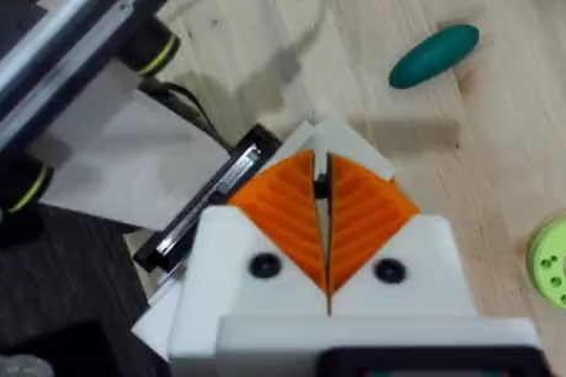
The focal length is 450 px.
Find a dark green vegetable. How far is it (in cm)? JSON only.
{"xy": [436, 57], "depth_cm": 40.6}
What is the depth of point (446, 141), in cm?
44.0
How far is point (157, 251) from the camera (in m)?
0.248
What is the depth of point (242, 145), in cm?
25.5
